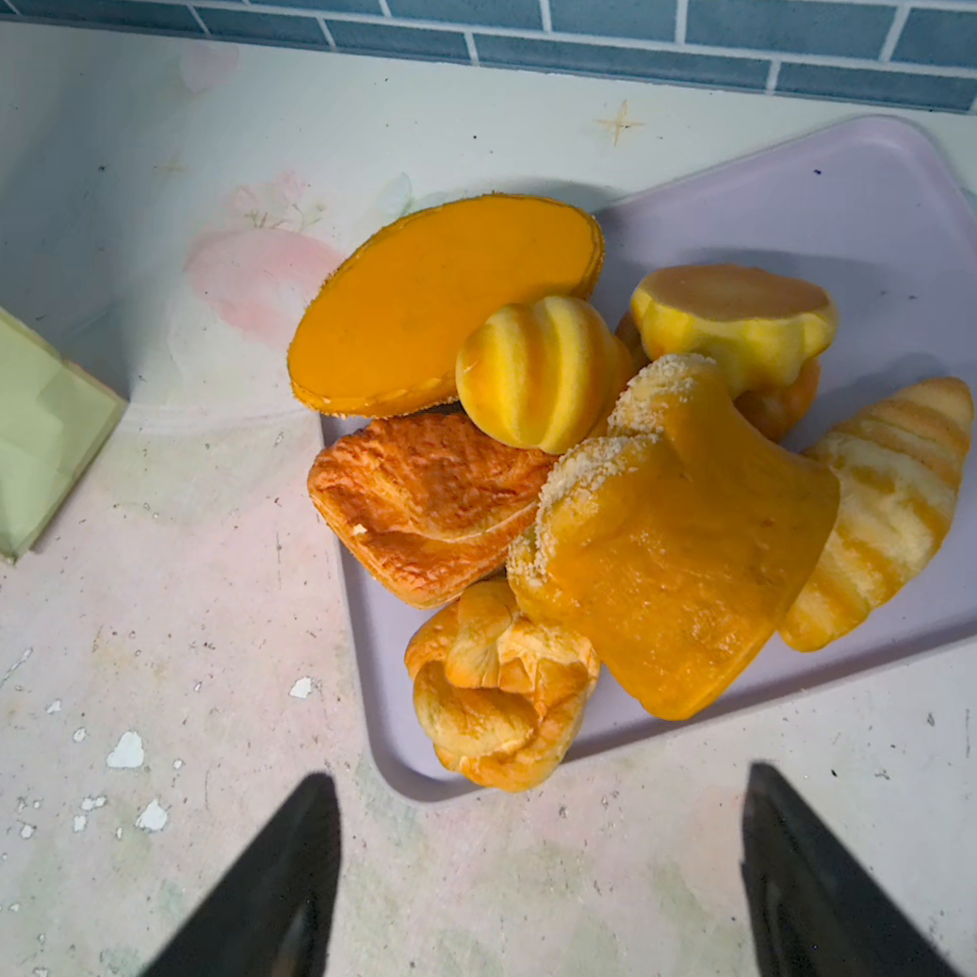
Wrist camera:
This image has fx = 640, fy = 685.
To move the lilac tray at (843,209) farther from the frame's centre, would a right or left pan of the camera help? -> left
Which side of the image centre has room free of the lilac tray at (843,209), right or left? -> left
